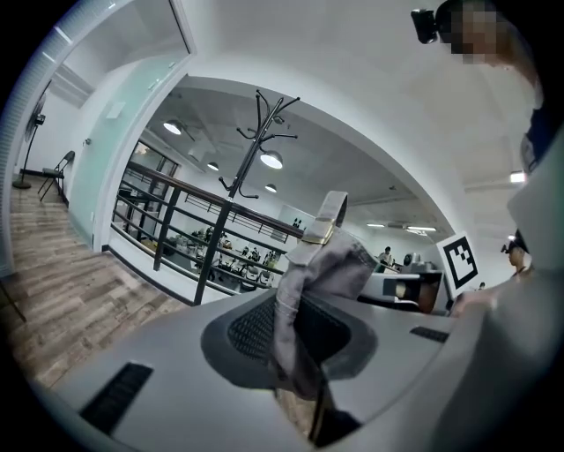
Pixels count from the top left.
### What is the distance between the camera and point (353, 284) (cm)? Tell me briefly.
The camera sees point (353, 284) at a depth of 10.6cm.

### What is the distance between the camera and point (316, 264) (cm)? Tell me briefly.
The camera sees point (316, 264) at a depth of 9.8cm.

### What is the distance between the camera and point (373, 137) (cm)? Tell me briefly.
The camera sees point (373, 137) at a depth of 114.3cm.

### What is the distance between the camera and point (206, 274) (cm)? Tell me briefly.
The camera sees point (206, 274) at a depth of 69.7cm.

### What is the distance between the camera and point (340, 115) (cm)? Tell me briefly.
The camera sees point (340, 115) at a depth of 108.0cm.

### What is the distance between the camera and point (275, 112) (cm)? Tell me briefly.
The camera sees point (275, 112) at a depth of 69.9cm.

